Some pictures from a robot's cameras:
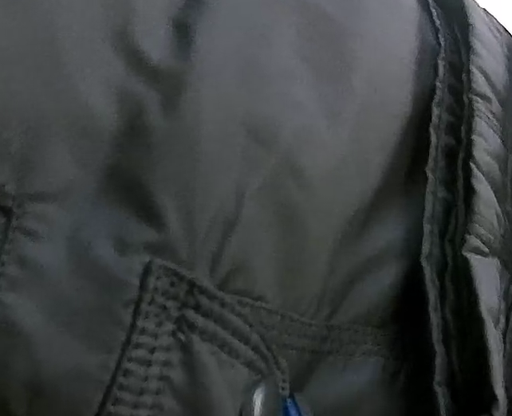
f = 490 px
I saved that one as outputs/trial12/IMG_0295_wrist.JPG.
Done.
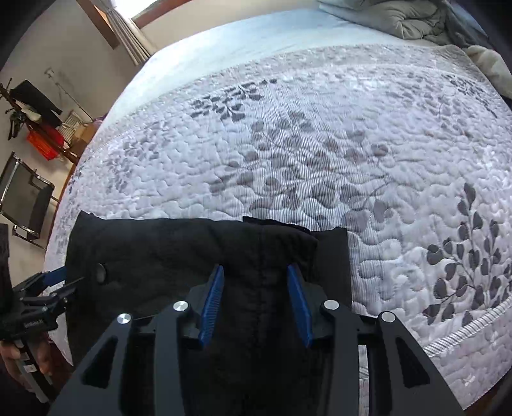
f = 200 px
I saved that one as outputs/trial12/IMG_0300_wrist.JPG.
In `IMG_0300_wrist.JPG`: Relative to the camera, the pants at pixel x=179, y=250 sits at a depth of 11.5 cm.
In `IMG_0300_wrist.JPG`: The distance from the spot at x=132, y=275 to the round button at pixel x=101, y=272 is 4.2 cm.
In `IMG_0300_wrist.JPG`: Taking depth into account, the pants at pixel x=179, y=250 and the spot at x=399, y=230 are 18.6 cm apart.
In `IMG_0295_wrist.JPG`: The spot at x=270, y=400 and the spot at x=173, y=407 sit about 2.4 cm from each other.
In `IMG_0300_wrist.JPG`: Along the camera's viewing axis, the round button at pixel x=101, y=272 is 12.1 cm out.
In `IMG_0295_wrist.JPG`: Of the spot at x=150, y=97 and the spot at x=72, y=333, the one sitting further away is the spot at x=150, y=97.
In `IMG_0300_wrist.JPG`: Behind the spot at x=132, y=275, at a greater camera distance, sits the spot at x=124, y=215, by 15.1 cm.
